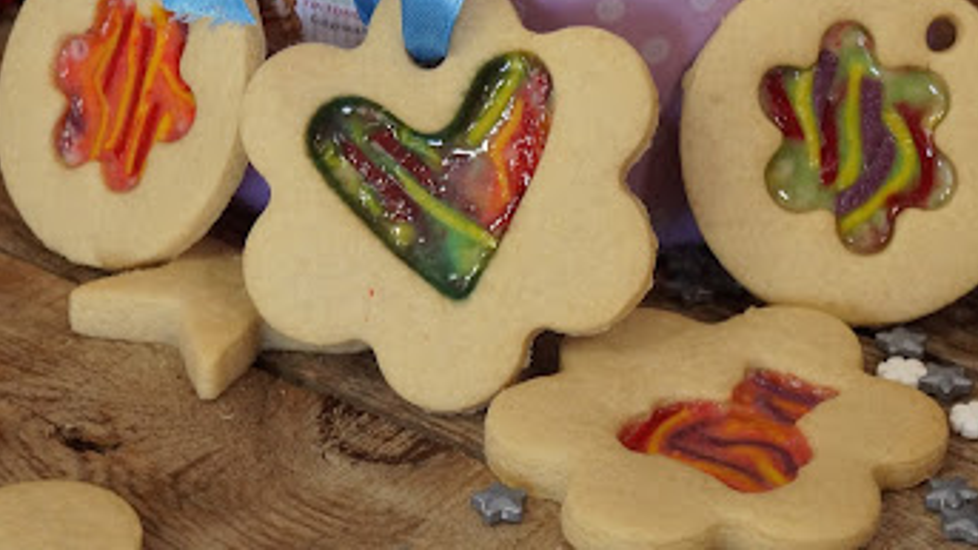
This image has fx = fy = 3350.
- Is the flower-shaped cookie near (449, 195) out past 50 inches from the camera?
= no
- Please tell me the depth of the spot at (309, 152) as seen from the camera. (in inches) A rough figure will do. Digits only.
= 25
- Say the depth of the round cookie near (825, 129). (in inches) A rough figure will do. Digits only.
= 26
